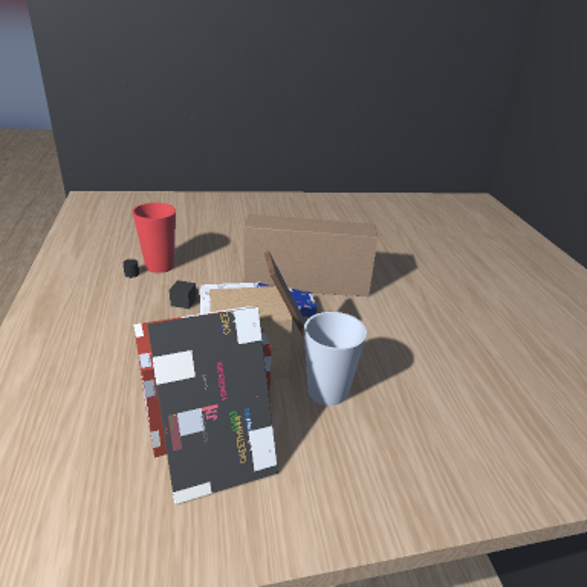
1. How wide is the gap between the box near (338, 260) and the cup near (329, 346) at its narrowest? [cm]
20 cm
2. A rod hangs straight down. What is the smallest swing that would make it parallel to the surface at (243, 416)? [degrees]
27 deg
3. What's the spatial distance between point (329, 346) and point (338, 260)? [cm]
21 cm
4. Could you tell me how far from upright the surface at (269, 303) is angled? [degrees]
90 deg
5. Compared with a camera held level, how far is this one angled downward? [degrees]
32 deg
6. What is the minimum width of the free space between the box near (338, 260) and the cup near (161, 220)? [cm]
12 cm
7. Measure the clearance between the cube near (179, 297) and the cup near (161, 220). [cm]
8 cm
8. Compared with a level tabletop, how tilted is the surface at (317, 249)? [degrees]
90 deg
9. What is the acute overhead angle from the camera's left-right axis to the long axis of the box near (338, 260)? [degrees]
3 deg
